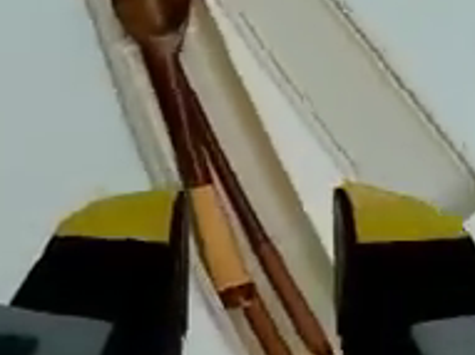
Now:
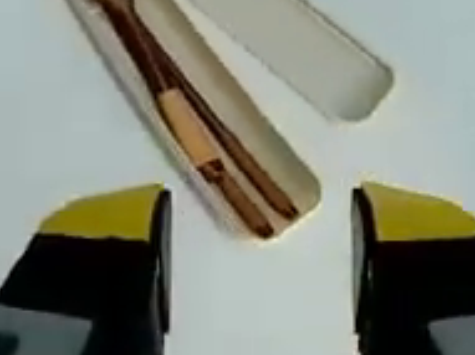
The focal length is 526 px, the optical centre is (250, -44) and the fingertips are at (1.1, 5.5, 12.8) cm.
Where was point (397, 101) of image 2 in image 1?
out of view
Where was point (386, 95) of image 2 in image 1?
[474, 213]
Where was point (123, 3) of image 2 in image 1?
[165, 50]
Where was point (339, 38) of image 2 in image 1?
[423, 122]
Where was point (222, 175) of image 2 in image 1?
[250, 300]
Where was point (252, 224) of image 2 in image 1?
out of view
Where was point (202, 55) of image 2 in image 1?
[250, 130]
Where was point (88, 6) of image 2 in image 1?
[120, 41]
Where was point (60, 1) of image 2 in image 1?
[87, 25]
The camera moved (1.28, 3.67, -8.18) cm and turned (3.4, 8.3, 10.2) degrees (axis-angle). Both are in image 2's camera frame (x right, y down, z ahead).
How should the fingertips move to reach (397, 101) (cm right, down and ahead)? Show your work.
Match in image 1: out of view, so can't triangulate
Estimated depth ≈ 31.7 cm
Right of the camera ≈ 9.3 cm
Down from the camera ≈ 9.3 cm
Offset = (right, down, depth) − fingertips = (9.3, 9.3, 31.7) − (1.1, 5.5, 12.8) = (8.2, 3.8, 18.9) cm
Between the fingers? no
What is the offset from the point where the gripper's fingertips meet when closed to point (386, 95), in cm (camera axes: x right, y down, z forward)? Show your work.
Match in image 1: (474, 213)
Lens distortion: too large to triangulate
Estimated depth ≈ 31.2 cm
Right of the camera ≈ 8.5 cm
Down from the camera ≈ 8.7 cm
Offset = (right, down, depth) − fingertips = (8.5, 8.7, 31.2) − (1.1, 5.5, 12.8) = (7.4, 3.2, 18.4) cm
Between the fingers? no
